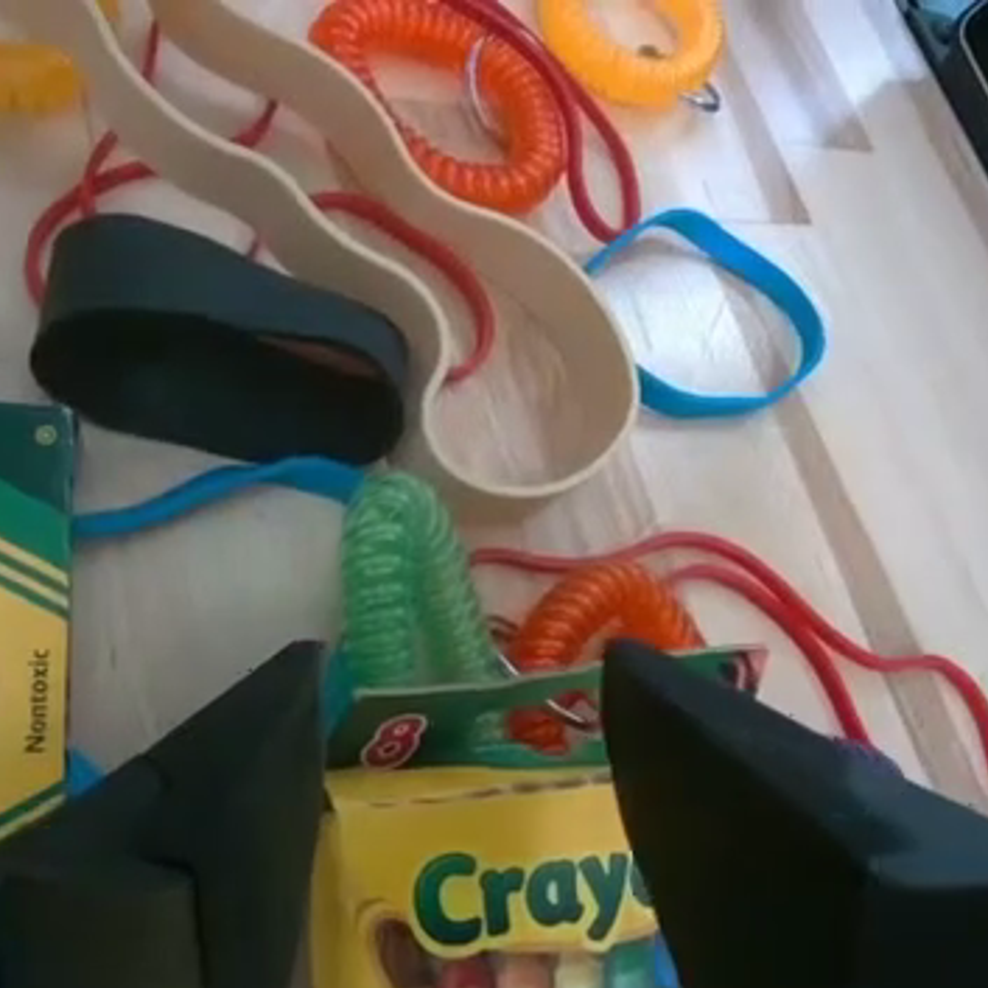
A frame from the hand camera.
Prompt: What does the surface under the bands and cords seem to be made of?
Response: It seems to be made of light-coloured wood.

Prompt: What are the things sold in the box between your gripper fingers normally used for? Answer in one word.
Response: Coloring

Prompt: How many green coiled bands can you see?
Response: Just one

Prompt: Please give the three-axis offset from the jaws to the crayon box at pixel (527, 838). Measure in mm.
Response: 6 mm right, 19 mm down, 7 mm back

